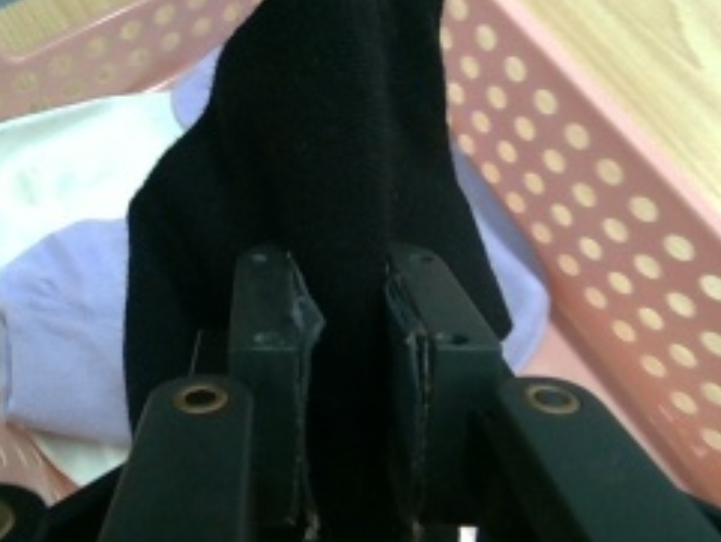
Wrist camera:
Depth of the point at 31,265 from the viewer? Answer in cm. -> 22.3 cm
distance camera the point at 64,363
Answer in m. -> 0.202 m
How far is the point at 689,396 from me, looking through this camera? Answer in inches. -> 9.2 in
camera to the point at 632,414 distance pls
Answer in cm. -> 25.5 cm
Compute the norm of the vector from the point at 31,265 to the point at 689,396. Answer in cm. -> 23.3 cm
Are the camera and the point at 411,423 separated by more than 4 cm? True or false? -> true
